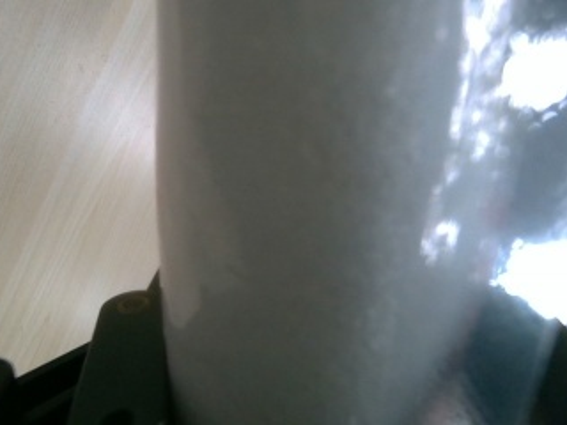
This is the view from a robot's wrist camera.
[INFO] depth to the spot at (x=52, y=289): 281mm
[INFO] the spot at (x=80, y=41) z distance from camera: 192mm
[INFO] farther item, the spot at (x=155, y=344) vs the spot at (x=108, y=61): the spot at (x=108, y=61)
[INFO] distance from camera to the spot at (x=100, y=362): 60mm
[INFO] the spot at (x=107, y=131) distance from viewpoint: 253mm
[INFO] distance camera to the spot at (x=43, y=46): 171mm
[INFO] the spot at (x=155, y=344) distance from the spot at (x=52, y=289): 266mm
